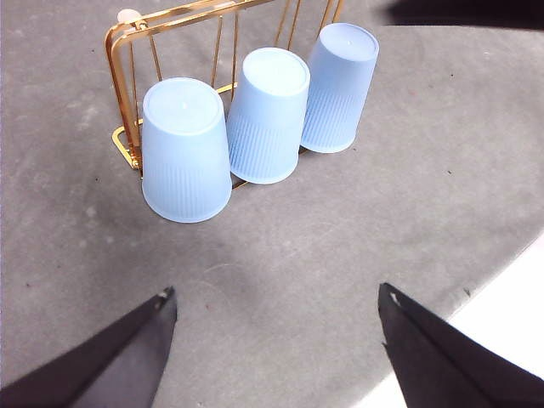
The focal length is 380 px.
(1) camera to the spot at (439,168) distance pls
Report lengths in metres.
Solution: 0.501 m.
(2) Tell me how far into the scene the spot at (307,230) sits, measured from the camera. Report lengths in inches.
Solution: 16.6 in.
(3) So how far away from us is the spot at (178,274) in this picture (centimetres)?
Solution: 37.3 cm.
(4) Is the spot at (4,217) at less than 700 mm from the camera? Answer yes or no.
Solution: Yes.
